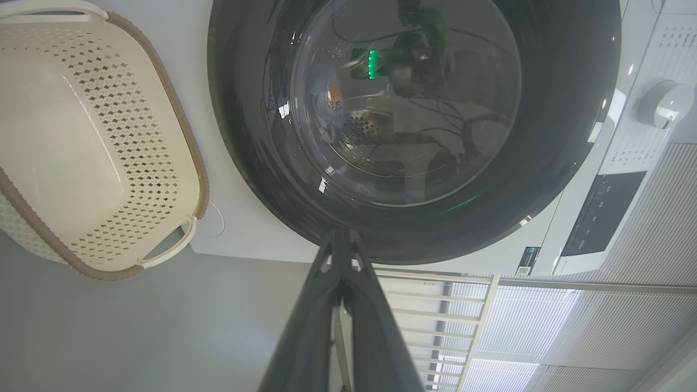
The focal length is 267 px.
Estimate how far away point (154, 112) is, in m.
0.389
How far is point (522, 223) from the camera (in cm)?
36.0
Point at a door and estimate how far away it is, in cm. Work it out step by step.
Pixel: (549, 179)
Edges: (220, 132), (590, 132)
Apparent size = 590 - 220 = 370 px
Real size ≈ 45.7 cm
Distance from the camera = focal length × real size / apparent size = 267 × 45.7 / 370 = 33.0 cm
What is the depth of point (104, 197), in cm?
40.9
